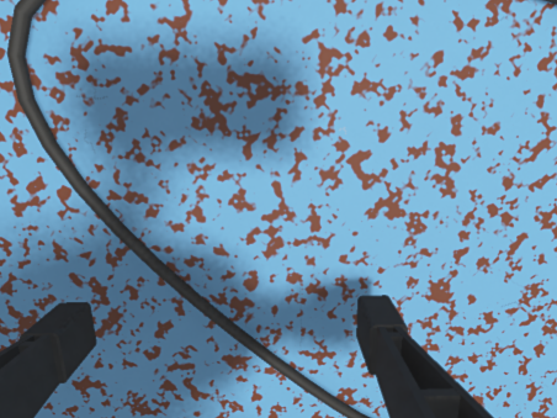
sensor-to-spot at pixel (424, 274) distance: 5.1 in
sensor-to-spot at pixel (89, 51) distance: 4.3 in
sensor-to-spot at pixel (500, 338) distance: 5.4 in
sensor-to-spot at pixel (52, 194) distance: 4.7 in
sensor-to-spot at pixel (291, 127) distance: 4.6 in
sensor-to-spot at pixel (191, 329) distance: 5.3 in
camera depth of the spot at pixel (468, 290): 5.2 in
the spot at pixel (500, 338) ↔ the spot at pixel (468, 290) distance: 1.0 in
